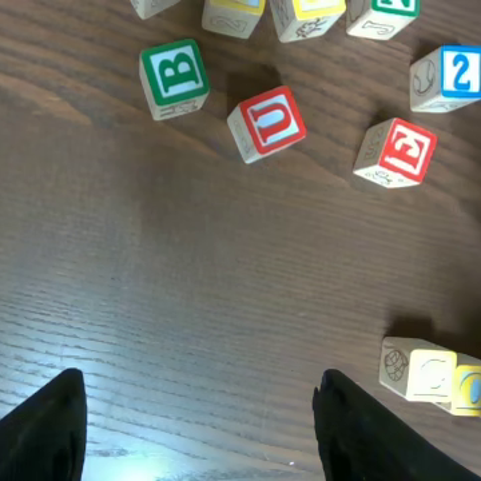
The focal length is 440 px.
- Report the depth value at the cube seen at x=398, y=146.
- 244 millimetres
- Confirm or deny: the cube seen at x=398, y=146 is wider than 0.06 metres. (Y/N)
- N
